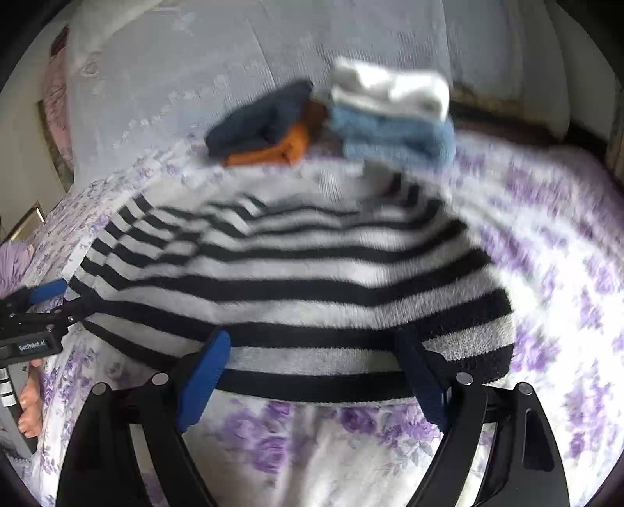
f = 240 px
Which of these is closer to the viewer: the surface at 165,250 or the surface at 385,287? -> surface at 385,287
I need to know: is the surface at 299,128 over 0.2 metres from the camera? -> yes
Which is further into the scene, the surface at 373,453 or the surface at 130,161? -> surface at 130,161
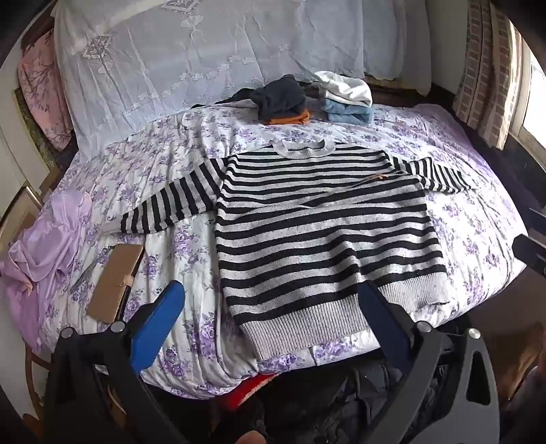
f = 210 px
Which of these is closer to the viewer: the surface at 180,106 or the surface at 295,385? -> surface at 295,385
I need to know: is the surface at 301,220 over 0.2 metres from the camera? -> yes
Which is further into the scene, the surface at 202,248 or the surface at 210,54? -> surface at 210,54
